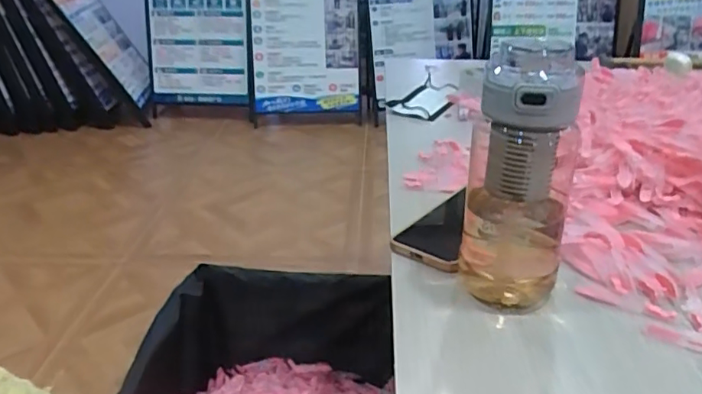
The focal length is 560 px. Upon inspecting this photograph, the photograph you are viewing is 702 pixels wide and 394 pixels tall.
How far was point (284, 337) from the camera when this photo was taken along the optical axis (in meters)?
1.14

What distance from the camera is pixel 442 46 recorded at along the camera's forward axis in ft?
9.21

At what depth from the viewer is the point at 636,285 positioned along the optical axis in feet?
1.55

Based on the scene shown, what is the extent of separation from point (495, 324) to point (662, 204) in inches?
10.38

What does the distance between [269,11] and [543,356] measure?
7.638 feet

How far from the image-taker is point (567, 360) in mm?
410

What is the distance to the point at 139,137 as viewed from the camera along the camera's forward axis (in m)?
2.66

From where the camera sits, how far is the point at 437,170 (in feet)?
2.24

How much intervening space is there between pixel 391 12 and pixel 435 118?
1.86m

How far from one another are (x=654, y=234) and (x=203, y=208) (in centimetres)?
174.2

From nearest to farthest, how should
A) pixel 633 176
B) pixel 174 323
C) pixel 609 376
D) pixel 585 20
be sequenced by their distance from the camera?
1. pixel 609 376
2. pixel 633 176
3. pixel 174 323
4. pixel 585 20

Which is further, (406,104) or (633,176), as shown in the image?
(406,104)

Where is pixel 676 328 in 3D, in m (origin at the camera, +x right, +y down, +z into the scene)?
(0.251, 0.102, 0.430)

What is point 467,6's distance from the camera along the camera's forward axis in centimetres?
254.6

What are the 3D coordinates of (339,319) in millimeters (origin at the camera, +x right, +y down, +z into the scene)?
(-22, 248, 1126)

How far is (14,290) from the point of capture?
68.21 inches

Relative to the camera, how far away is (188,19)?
2.54m

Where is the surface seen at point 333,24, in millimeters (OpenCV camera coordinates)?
(-81, -819, 2638)

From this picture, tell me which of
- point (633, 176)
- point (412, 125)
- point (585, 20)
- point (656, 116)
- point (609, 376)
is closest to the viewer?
point (609, 376)

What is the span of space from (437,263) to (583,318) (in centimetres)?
13.1

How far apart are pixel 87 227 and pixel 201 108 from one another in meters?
0.98

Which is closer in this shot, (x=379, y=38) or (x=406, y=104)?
(x=406, y=104)

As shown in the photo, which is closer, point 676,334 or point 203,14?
point 676,334
